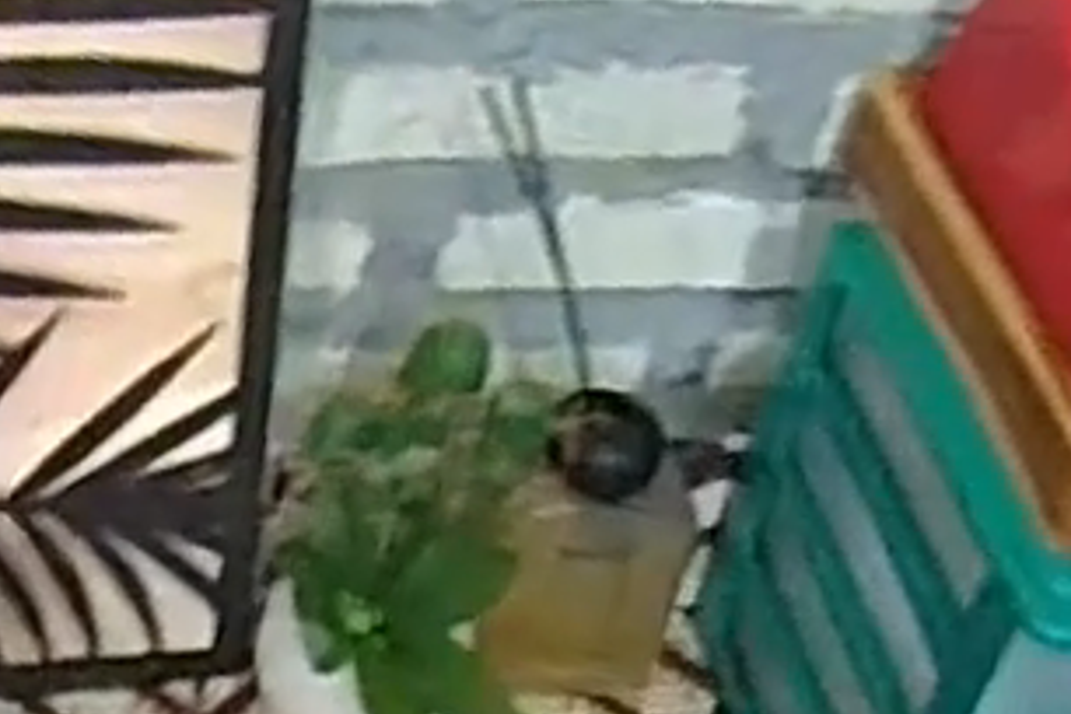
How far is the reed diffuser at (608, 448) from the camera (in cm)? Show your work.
Edges: (521, 80), (517, 695)
Actual size ~ 23.1 cm
Apparent size = sqrt((521 - 517)**2 + (695 - 80)**2) = 615 px
Focal length ~ 2050 px
Depth = focal length * actual size / apparent size = 2050 * 23.1 / 615 = 77.0 cm
